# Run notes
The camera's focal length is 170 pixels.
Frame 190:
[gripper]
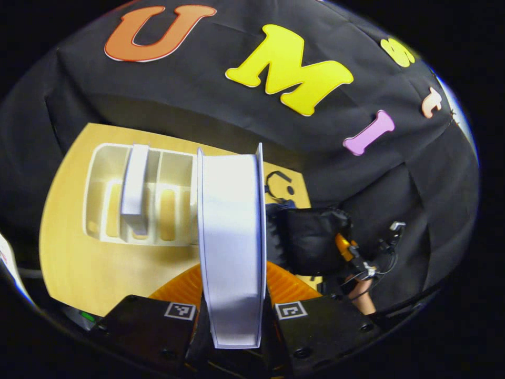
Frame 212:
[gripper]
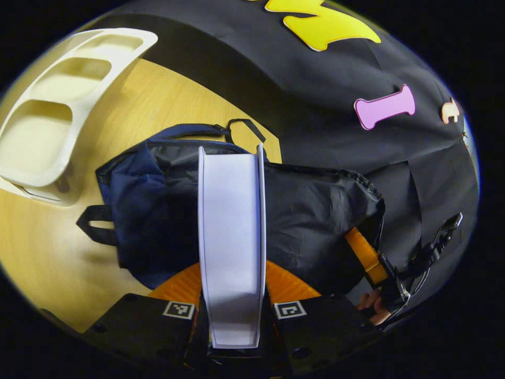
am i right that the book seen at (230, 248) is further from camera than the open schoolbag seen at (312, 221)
No
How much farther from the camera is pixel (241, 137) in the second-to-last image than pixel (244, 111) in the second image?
9.9 centimetres
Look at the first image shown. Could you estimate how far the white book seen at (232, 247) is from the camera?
Around 9.7 centimetres
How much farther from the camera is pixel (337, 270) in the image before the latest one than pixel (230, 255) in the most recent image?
30.7 centimetres
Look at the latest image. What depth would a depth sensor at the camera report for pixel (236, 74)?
Around 34.7 centimetres
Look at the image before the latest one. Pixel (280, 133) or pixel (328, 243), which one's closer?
Pixel (328, 243)
